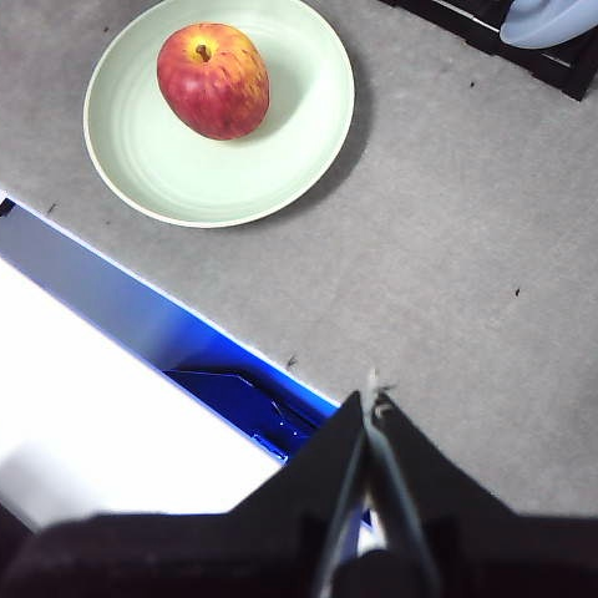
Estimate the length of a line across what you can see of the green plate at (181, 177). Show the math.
Physical size ≈ 19.5 cm
Opposite edges: (84, 113), (351, 113)
Size in the image = 351 - 84 = 267 px
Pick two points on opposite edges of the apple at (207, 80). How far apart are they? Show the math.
Physical size ≈ 7.2 cm
Opposite edges: (157, 80), (268, 80)
Size in the image = 268 - 157 = 111 px
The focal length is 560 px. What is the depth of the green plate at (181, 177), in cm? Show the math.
Distance from the camera = focal length · physical size / size in the image = 560 · 19.5 / 267 = 40.9 cm
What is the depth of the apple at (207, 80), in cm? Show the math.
Distance from the camera = focal length · physical size / size in the image = 560 · 7.2 / 111 = 36.3 cm
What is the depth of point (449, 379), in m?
0.374
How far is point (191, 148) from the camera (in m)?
0.421
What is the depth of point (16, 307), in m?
0.399
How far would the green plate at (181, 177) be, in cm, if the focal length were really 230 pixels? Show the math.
Distance from the camera = focal length · physical size / size in the image = 230 · 19.5 / 267 = 16.8 cm
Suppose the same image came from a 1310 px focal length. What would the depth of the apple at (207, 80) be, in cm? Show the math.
Distance from the camera = focal length · physical size / size in the image = 1310 · 7.2 / 111 = 85.0 cm
